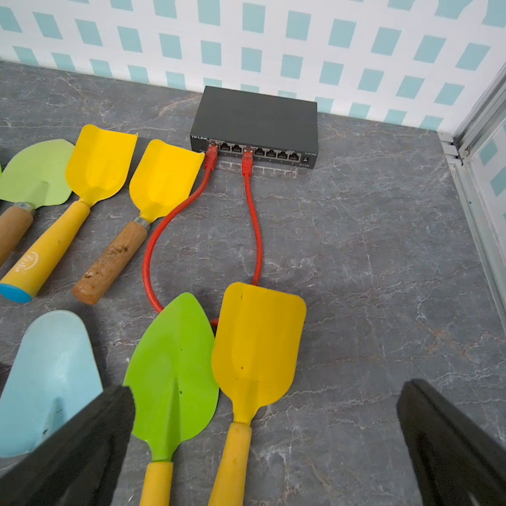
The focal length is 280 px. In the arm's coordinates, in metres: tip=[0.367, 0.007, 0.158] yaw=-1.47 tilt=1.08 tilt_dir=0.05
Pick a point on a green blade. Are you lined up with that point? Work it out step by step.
Green blade: at (169, 375)
Going straight down, the gripper lands at: (247, 435)
Offset right in the image ≈ -0.065 m
Offset up in the image ≈ 0.039 m
Image right, in the arm's axes = (cos(yaw), sin(yaw)) = (cos(-1.47), sin(-1.47)) = (0.101, -0.995)
Image up, in the arm's axes = (-sin(yaw), cos(yaw)) = (0.995, 0.101)
Move = offset right × image right + offset up × image up = -0.065 × (0.101, -0.995) + 0.039 × (0.995, 0.101) = (0.032, 0.069) m
Goal = tip + move = (0.367, 0.007) + (0.032, 0.069) = (0.399, 0.076) m
Length of the move = √(0.032² + 0.069²) = 0.076 m
Lined up (within 0.02 m)? 0.076 ≥ 0.02, so no
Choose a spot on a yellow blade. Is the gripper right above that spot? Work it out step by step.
Yellow blade: at (99, 164)
Going straight down, the gripper lands at: (247, 435)
Offset right in the image ≈ -0.185 m
Offset up in the image ≈ 0.247 m
Image right, in the arm's axes = (cos(yaw), sin(yaw)) = (cos(-1.47), sin(-1.47)) = (0.101, -0.995)
Image up, in the arm's axes = (-sin(yaw), cos(yaw)) = (0.995, 0.101)
Move = offset right × image right + offset up × image up = -0.185 × (0.101, -0.995) + 0.247 × (0.995, 0.101) = (0.227, 0.209) m
Goal = tip + move = (0.367, 0.007) + (0.227, 0.209) = (0.594, 0.216) m
Length of the move = √(0.227² + 0.209²) = 0.309 m
Lined up (within 0.02 m)? 0.309 ≥ 0.02, so no
